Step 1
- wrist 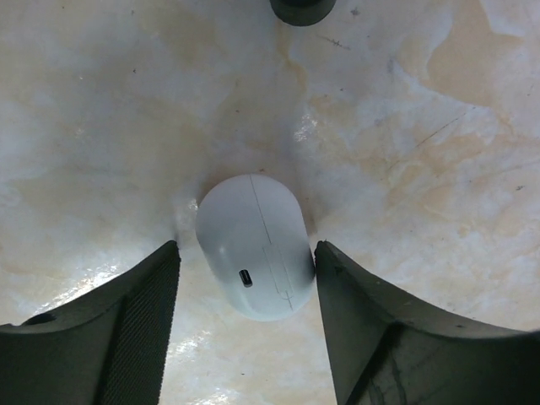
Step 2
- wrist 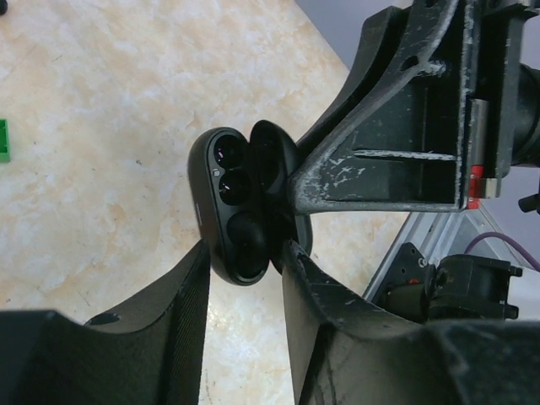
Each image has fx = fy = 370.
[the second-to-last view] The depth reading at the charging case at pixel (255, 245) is 5.0 inches.
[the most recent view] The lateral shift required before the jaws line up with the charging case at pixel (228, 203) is 0.3 inches to the left.
